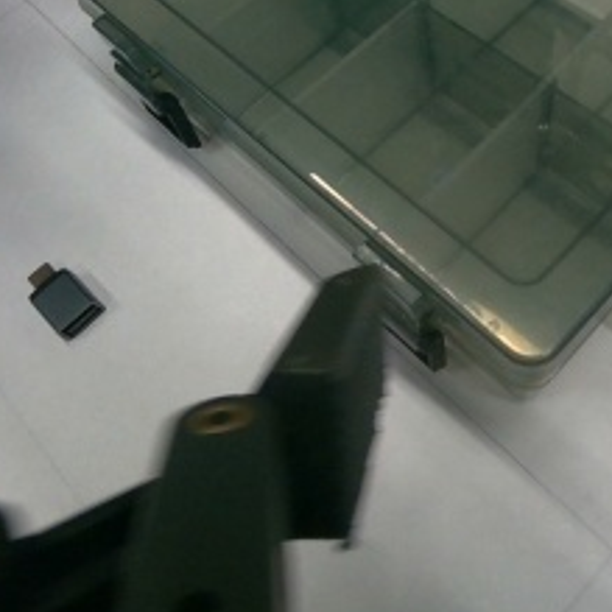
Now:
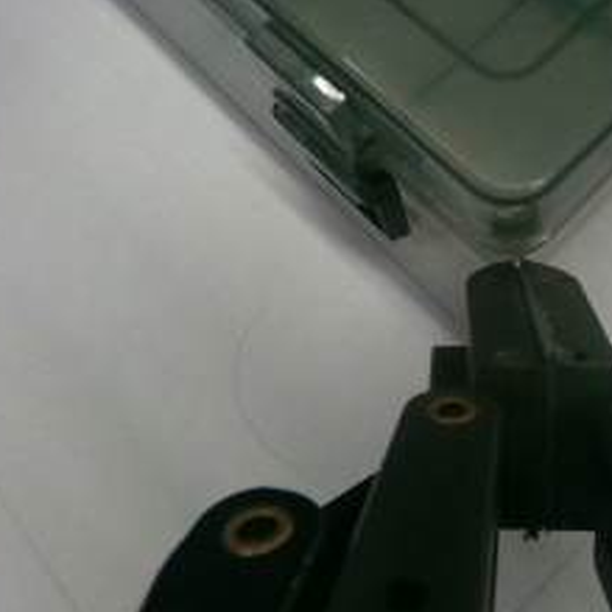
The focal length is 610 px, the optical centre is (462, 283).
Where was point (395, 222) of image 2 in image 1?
[438, 360]
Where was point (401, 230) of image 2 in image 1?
[440, 364]
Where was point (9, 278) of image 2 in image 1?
[136, 402]
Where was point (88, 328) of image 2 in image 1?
hidden
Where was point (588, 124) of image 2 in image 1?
[575, 312]
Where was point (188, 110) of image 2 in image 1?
[272, 271]
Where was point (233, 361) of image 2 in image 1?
hidden
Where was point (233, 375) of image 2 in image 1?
hidden
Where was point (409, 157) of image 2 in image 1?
[461, 329]
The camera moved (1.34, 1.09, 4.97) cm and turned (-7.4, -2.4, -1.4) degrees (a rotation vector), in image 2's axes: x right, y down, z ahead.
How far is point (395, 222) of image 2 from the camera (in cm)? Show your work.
In image 1: (438, 360)
Lens distortion: small
With the camera's turn undone = (438, 360) rotated by (7.4, 2.4, 1.4) degrees = (463, 280)
Disparity in x = 463 - 395 = 68 px
Pixels from centre = 463 - 462 = 1 px
Depth = (focal length * move right - pixels from centre * move ahead) / disparity = (610 * 1.34 - 1 * 4.97) / 68 = (817.4 - 4.97) / 68 = 812.43 / 68 = 11.9 cm
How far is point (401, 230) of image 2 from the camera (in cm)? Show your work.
In image 1: (440, 364)
Lens distortion: small
With the camera's turn undone = (440, 364) rotated by (7.4, 2.4, 1.4) degrees = (465, 284)
Disparity in x = 465 - 401 = 64 px
Pixels from centre = 465 - 462 = 3 px
Depth = (focal length * move right - pixels from centre * move ahead) / disparity = (610 * 1.34 - 3 * 4.97) / 64 = (817.4 - 14.91) / 64 = 802.49 / 64 = 12.5 cm
